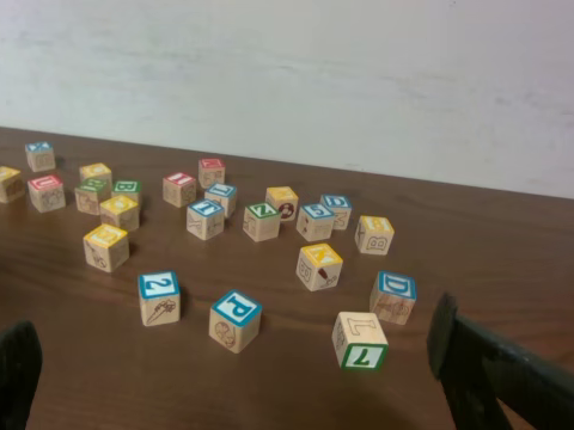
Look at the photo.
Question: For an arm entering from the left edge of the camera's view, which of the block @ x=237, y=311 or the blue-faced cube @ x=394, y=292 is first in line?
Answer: the block

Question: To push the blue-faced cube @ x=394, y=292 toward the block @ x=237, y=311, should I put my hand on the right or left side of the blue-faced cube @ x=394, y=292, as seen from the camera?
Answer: right

